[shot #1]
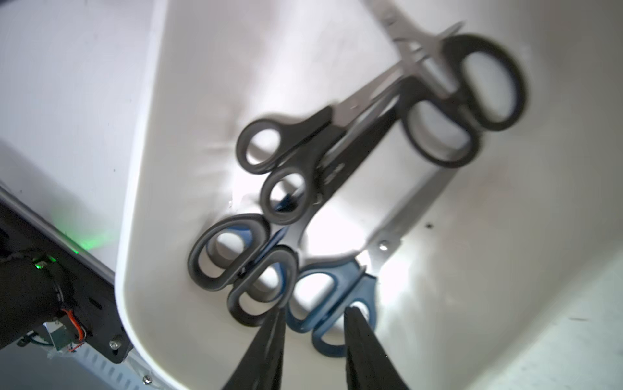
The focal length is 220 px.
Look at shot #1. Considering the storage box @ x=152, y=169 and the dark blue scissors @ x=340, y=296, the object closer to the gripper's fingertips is the dark blue scissors.
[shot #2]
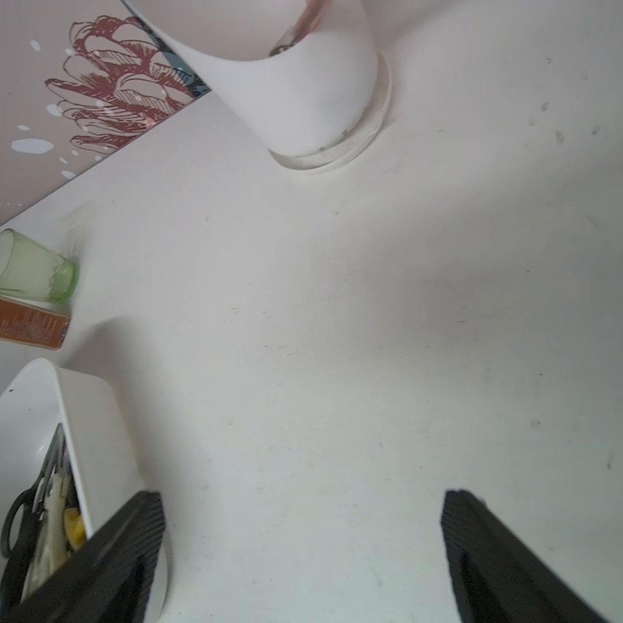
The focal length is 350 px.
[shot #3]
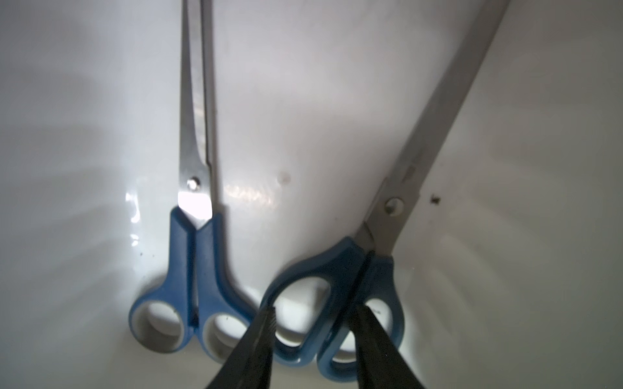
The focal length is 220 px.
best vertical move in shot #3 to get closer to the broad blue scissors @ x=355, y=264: up
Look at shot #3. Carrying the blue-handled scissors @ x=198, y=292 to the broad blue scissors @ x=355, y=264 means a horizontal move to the right in the frame.
